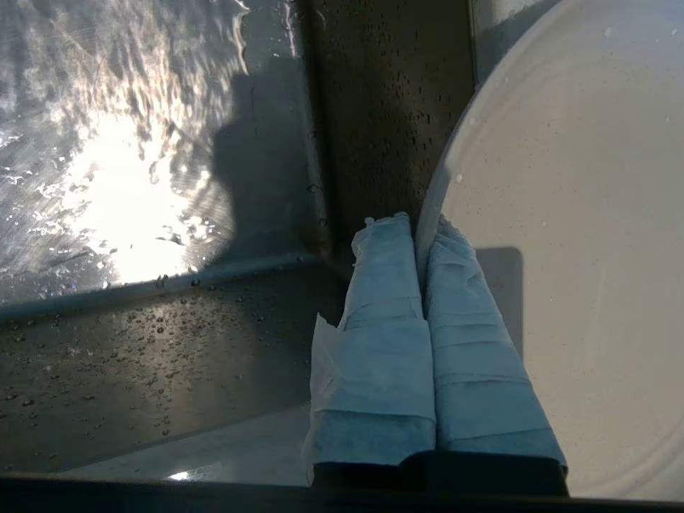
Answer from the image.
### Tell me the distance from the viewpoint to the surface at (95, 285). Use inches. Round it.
13 in

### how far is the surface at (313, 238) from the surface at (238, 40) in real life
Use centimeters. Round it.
16 cm

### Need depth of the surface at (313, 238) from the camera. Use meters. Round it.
0.35 m

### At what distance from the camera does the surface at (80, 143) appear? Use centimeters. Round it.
32 cm

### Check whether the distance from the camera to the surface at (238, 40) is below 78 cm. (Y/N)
Y

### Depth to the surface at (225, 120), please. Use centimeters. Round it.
34 cm

